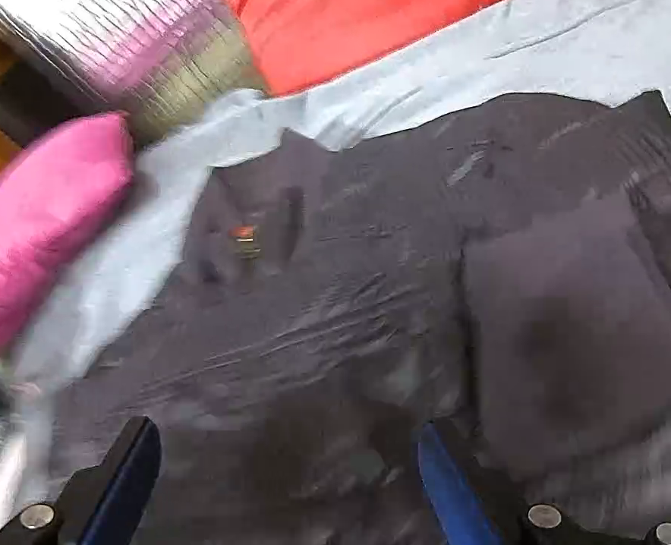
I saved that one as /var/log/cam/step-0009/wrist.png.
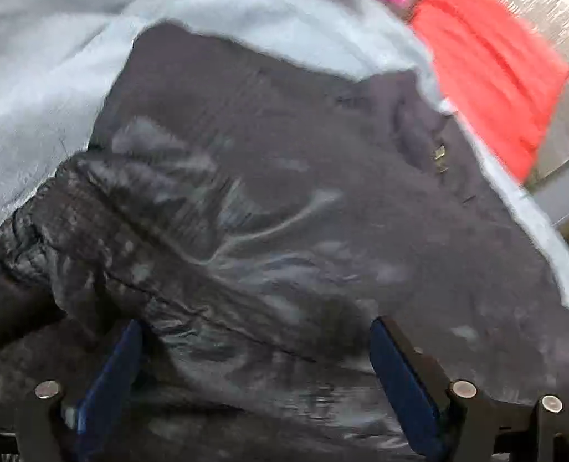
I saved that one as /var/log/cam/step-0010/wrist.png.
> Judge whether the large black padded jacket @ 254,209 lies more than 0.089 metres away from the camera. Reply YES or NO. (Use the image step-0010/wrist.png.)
YES
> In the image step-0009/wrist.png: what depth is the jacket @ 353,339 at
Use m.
Somewhere near 0.233 metres.
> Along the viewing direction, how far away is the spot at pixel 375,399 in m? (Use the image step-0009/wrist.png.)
The camera is 0.204 metres from the spot at pixel 375,399.
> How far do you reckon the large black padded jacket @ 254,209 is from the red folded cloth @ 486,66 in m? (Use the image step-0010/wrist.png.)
They're about 0.663 metres apart.
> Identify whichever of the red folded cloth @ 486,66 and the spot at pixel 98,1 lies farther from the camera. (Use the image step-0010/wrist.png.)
I'd go with the red folded cloth @ 486,66.
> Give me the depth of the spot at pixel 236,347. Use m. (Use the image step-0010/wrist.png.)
It's roughly 0.112 metres from the lens.
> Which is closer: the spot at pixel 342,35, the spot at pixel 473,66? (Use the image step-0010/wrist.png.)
The spot at pixel 342,35 is nearer.
